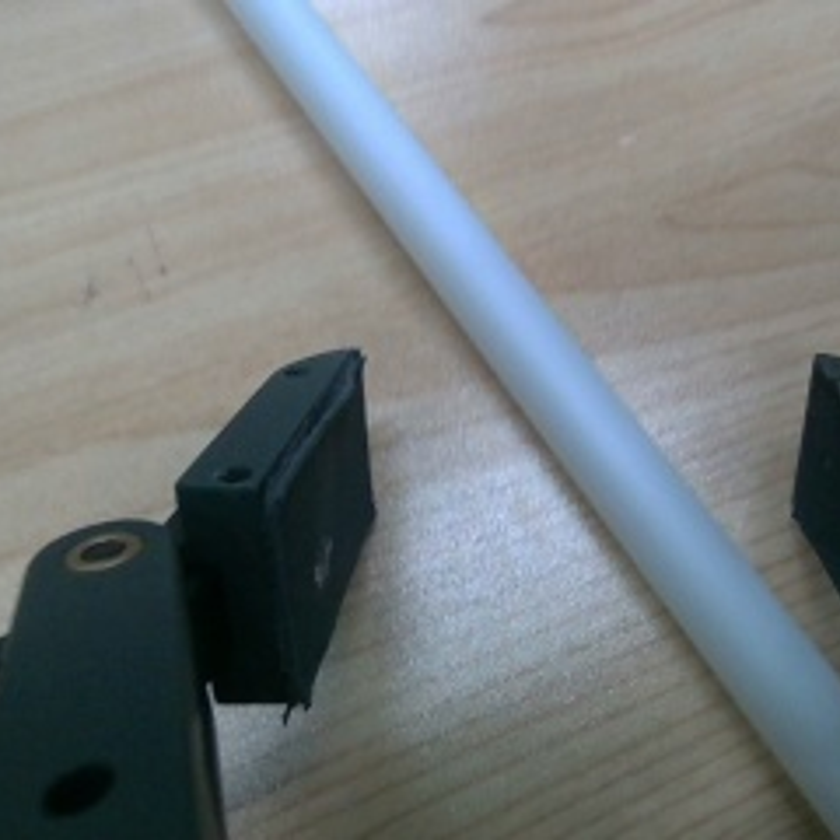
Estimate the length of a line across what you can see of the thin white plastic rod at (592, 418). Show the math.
Physical span ≈ 1.1 cm
Edge pixels: (553, 449), (617, 399)
Apparent span = √((617 - 553)² + (449 - 399)²) = 81 px
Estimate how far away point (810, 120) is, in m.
0.136
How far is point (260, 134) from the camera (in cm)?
12.9
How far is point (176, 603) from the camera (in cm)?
6.1
